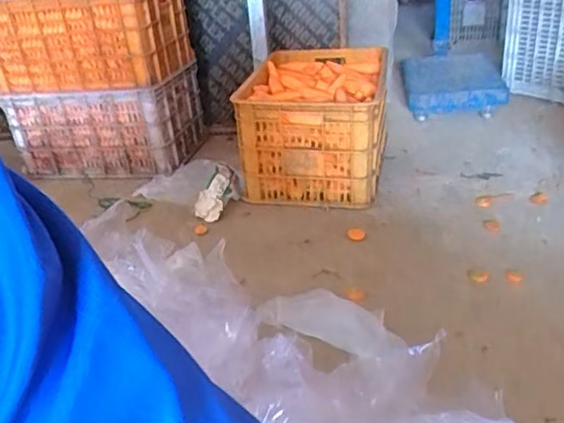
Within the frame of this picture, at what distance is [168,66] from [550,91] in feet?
4.094

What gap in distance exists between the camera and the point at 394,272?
127.7 cm

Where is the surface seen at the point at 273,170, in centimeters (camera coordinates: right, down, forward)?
(-2.1, -10.5, 151.7)

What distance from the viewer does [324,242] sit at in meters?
1.420

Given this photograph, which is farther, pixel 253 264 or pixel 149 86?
pixel 149 86

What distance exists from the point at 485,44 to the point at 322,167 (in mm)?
1503

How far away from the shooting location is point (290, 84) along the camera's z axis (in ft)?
5.633

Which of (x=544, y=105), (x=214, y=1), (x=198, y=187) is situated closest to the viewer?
(x=198, y=187)

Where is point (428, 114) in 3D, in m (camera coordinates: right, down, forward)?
(0.495, -0.329, 2.002)

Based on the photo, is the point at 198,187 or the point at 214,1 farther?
the point at 214,1

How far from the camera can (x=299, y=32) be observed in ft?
6.484

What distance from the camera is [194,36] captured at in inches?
83.51

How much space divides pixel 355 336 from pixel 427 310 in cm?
22.4

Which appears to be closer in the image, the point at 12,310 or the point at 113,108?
the point at 12,310

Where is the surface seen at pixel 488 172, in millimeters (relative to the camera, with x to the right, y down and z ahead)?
(570, -109, 1632)

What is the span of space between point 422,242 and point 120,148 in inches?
37.12

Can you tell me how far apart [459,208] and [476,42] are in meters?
1.511

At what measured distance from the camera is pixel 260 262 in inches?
55.42

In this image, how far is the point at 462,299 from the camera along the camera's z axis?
3.827 feet

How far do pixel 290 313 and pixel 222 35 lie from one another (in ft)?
4.227

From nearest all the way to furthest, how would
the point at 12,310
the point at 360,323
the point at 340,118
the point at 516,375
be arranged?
1. the point at 12,310
2. the point at 516,375
3. the point at 360,323
4. the point at 340,118

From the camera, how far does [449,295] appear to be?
3.906ft

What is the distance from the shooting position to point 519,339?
103.4cm
